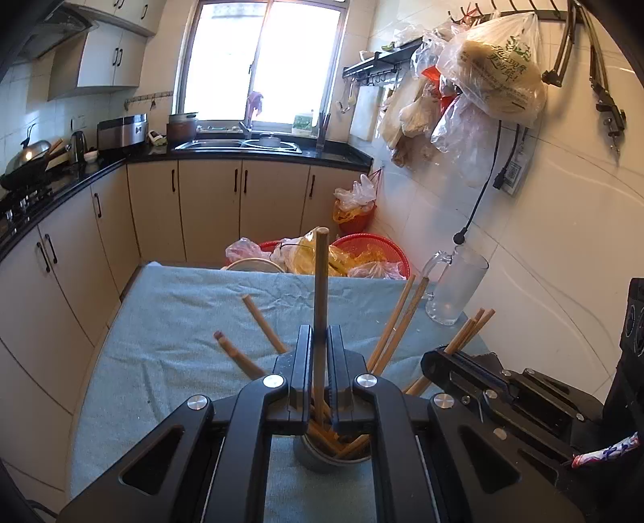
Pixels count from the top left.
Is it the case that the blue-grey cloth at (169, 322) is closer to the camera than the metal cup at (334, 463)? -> no
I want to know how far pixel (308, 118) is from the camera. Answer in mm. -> 1572 millimeters
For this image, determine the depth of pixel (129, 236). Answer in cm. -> 117.5 centimeters
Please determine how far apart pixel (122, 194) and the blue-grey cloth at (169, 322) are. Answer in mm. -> 1226 millimeters
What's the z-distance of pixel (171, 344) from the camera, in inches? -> 12.1 inches
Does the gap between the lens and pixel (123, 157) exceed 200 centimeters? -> no
